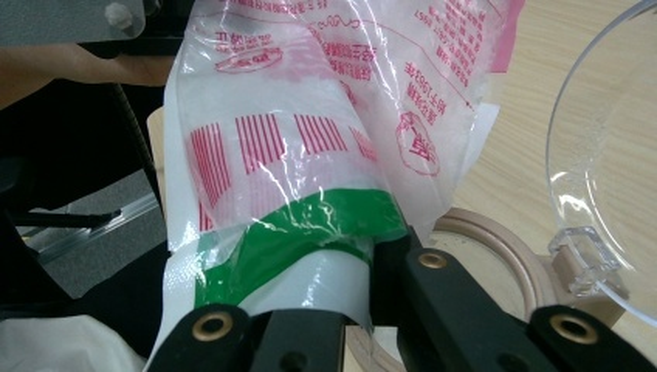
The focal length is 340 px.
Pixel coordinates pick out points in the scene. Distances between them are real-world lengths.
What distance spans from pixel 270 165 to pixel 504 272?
0.107 meters

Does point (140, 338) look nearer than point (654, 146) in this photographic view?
No

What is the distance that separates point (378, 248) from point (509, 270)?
8.0cm

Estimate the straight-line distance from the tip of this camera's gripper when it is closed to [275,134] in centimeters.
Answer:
4.0

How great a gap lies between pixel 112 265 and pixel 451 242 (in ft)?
4.163

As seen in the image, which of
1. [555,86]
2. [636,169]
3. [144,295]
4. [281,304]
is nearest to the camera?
[281,304]

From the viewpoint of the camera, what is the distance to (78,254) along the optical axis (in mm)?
1192

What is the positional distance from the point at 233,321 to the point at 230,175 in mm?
36

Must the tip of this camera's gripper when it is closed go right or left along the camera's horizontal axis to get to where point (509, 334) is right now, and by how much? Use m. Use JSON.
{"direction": "right", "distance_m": 0.021}

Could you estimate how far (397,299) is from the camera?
0.264 feet

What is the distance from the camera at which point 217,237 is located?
8.3cm

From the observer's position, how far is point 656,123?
26.4cm

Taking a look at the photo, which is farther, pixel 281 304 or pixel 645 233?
pixel 645 233

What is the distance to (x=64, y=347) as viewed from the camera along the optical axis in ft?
0.910

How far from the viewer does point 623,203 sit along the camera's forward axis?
22.8cm

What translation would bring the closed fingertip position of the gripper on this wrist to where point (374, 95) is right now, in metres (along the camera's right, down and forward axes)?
(0.008, -0.039, 0.010)

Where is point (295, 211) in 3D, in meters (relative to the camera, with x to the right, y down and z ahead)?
(-0.007, 0.006, 0.077)

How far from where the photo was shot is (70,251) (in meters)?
1.214

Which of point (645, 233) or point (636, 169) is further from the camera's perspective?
point (636, 169)

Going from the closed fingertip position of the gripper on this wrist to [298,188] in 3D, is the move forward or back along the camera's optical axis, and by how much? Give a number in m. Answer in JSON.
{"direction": "back", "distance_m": 0.033}

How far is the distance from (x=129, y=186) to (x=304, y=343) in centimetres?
156.2

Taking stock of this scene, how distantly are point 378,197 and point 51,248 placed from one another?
1578mm

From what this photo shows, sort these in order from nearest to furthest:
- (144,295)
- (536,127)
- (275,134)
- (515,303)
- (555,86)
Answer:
1. (275,134)
2. (515,303)
3. (536,127)
4. (555,86)
5. (144,295)

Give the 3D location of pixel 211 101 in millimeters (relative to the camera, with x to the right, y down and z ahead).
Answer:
(-32, -23, 93)

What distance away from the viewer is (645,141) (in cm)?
25.5

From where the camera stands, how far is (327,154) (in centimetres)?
8.3

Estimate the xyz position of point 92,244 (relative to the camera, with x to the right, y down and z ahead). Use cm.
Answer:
(-85.4, 21.2, 121.1)
